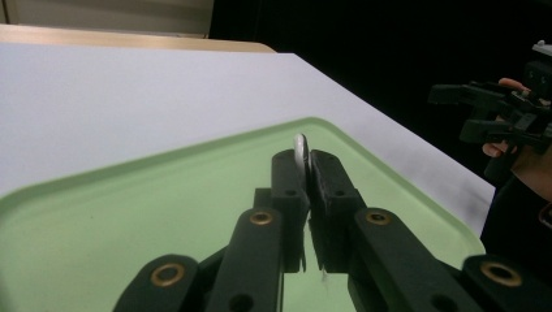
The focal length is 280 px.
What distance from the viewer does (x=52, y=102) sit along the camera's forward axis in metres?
0.264

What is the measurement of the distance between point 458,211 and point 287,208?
0.392m

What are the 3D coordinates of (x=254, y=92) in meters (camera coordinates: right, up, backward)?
(-0.033, 0.097, -0.431)

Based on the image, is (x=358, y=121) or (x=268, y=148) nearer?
(x=268, y=148)

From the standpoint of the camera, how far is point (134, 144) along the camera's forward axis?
10.24 inches

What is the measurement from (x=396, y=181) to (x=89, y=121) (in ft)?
1.166

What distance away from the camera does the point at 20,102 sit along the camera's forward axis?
249mm

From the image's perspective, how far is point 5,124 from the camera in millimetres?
226

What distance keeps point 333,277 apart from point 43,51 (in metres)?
0.392

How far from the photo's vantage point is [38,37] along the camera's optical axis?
37.6 cm

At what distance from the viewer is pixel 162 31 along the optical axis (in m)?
1.532

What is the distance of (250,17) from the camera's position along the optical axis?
1.393 metres

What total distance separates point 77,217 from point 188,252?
7.7 cm

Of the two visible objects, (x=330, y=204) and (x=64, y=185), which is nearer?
(x=330, y=204)

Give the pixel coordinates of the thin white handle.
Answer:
(300, 156)

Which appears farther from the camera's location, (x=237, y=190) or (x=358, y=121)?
(x=358, y=121)

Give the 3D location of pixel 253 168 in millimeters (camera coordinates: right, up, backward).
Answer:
(-24, -12, -291)

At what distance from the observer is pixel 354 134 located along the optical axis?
0.447 metres
